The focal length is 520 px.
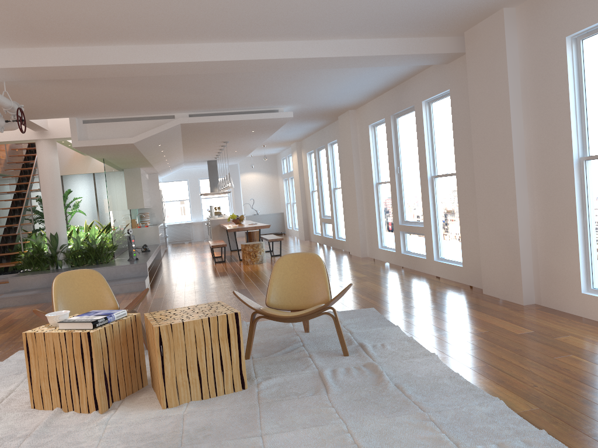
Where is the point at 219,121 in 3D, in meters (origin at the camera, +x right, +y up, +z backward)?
(-1.26, 1.63, -8.22)

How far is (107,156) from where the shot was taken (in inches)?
372

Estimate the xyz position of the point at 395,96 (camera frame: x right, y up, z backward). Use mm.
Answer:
(1424, 1891, -7674)

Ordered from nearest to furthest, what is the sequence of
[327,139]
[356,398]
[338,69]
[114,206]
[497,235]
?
1. [356,398]
2. [497,235]
3. [338,69]
4. [114,206]
5. [327,139]

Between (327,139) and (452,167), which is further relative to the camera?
(327,139)

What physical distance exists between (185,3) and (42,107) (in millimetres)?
3809

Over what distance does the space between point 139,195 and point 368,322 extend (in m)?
9.17

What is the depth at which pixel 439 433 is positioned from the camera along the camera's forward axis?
8.37 ft

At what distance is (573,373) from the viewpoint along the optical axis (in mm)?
3175

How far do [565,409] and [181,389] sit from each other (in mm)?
2179

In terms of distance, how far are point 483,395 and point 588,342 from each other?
128 cm

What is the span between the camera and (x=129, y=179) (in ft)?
41.2

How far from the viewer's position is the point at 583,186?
14.1 ft

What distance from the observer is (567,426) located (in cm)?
252

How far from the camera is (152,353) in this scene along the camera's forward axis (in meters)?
3.35

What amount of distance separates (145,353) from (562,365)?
3.20 meters

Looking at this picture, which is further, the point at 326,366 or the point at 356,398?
the point at 326,366

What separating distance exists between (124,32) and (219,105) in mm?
3345

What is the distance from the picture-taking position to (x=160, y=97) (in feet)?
22.7

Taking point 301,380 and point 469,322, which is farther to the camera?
point 469,322

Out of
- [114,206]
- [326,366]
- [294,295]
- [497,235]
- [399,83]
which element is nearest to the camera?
[326,366]

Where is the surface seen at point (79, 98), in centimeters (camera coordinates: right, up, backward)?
(-276, 158, -651)

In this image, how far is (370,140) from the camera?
349 inches
